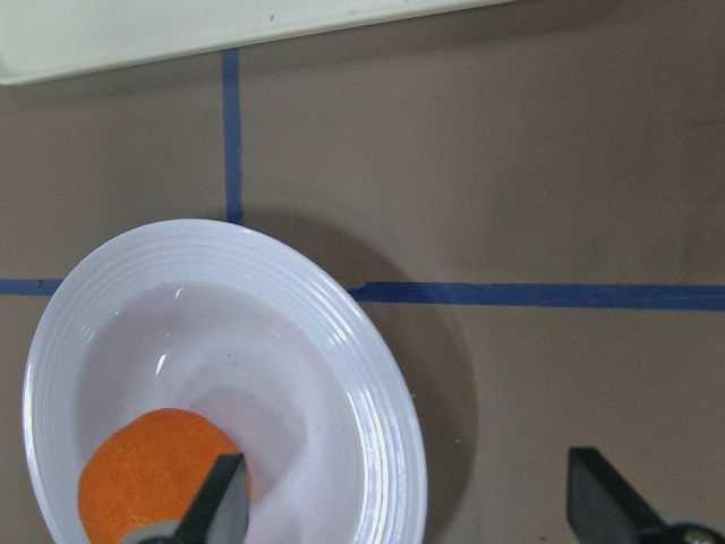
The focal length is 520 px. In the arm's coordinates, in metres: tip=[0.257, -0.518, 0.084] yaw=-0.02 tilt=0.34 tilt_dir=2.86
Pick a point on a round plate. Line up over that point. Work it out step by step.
Round plate: pixel (199, 316)
Spot straight below the gripper: (451, 399)
Error right in the picture ≈ -0.123 m
Error up in the picture ≈ 0.037 m
Picture right, in the arm's axes = (cos(yaw), sin(yaw)) = (cos(-0.02), sin(-0.02)) = (1.000, -0.020)
Picture up, in the arm's axes = (-sin(yaw), cos(yaw)) = (0.020, 1.000)
Move = error right · picture right + error up · picture up = -0.123 · (1.000, -0.020) + 0.037 · (0.020, 1.000) = (-0.122, 0.039) m
New position = tip + move = (0.257, -0.518) + (-0.122, 0.039) = (0.135, -0.479) m
Length of the move = √((-0.122)² + 0.039²) = 0.128 m
Lined up before moving (within 0.02 m)? 0.128 ≥ 0.02, so no
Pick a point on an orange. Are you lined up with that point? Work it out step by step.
Orange: pixel (142, 481)
Spot straight below the gripper: (451, 399)
Error right in the picture ≈ -0.126 m
Error up in the picture ≈ -0.032 m
Picture right, in the arm's axes = (cos(yaw), sin(yaw)) = (cos(-0.02), sin(-0.02)) = (1.000, -0.020)
Picture up, in the arm's axes = (-sin(yaw), cos(yaw)) = (0.020, 1.000)
Move = error right · picture right + error up · picture up = -0.126 · (1.000, -0.020) + (-0.032) · (0.020, 1.000) = (-0.127, -0.029) m
New position = tip + move = (0.257, -0.518) + (-0.127, -0.029) = (0.130, -0.547) m
Length of the move = √((-0.127)² + (-0.029)²) = 0.130 m
Lined up (within 0.02 m)? 0.130 ≥ 0.02, so no
